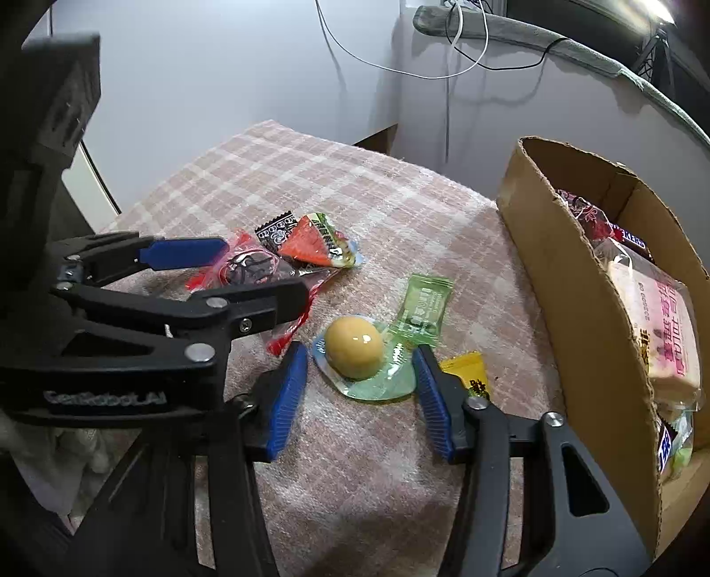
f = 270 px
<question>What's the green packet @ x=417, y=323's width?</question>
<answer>The real width of the green packet @ x=417, y=323 is roughly 2.2 centimeters.</answer>
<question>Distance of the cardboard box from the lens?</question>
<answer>The distance from the camera to the cardboard box is 9.6 centimeters.</answer>
